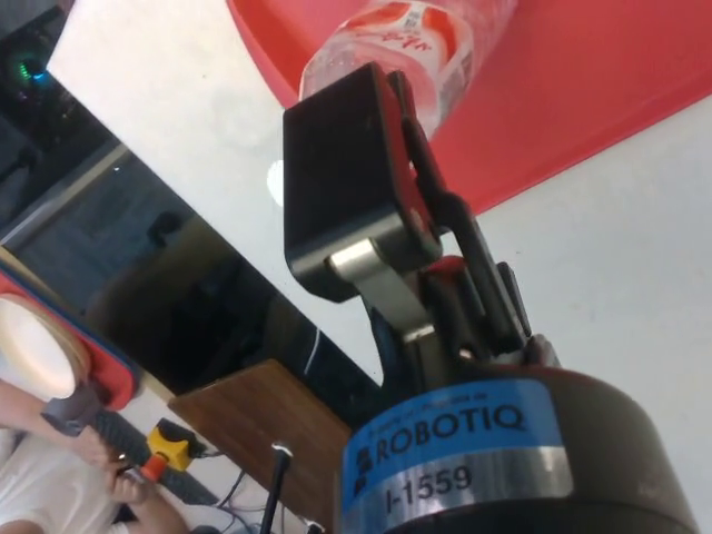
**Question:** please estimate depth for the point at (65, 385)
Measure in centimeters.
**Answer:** 128.5

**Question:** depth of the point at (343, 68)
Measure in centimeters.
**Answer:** 29.7

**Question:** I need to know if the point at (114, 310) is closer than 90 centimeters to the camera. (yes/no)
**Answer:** No

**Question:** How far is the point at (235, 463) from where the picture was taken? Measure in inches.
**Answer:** 51.0

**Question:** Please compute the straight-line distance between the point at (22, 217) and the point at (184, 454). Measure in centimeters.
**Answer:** 69.4

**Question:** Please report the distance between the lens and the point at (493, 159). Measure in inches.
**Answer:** 19.7

